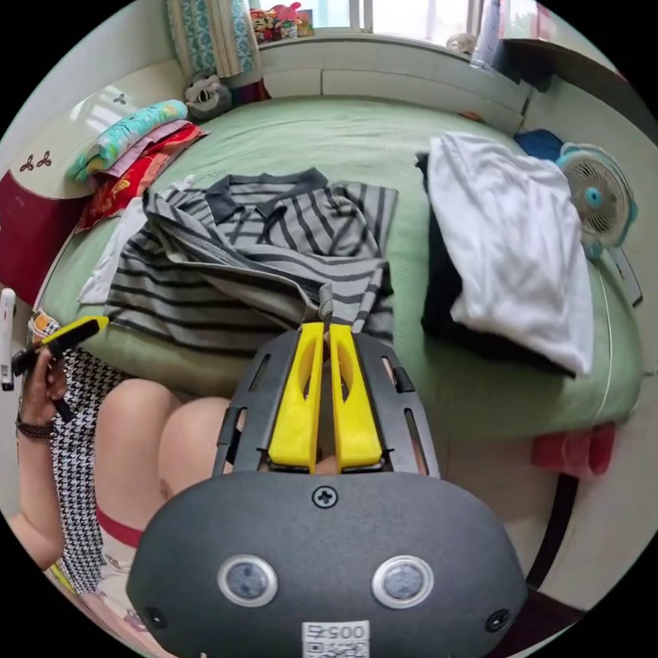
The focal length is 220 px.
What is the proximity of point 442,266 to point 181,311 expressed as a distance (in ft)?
1.243

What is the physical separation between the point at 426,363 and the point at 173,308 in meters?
0.402

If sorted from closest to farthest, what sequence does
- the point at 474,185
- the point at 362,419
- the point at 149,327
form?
the point at 362,419
the point at 474,185
the point at 149,327

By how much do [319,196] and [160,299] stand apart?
14.32 inches

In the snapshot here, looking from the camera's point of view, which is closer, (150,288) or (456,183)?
(456,183)

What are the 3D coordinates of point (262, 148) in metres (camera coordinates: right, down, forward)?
(-0.208, -0.561, 0.518)

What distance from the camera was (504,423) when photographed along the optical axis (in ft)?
0.798

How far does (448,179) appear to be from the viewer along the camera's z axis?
8.38 inches

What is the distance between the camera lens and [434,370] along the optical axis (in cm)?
25.3

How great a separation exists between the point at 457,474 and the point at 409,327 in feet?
2.297

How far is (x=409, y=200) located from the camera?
371 mm

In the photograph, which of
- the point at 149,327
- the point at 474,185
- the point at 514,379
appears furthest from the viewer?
the point at 149,327

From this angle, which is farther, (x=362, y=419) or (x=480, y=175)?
(x=480, y=175)

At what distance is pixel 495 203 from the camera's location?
0.162 metres

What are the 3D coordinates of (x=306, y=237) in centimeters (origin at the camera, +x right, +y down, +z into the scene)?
(-3.8, -15.5, 34.9)

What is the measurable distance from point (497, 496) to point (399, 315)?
89.7 cm

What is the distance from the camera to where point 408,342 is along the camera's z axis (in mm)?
268

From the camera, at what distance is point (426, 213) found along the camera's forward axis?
0.353 metres

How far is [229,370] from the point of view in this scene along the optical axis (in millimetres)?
276

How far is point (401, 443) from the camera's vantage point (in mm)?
61

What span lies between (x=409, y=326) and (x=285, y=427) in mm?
244

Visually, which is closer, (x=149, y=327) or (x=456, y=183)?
(x=456, y=183)

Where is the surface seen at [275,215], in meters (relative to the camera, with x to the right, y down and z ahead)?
(-0.102, -0.214, 0.370)
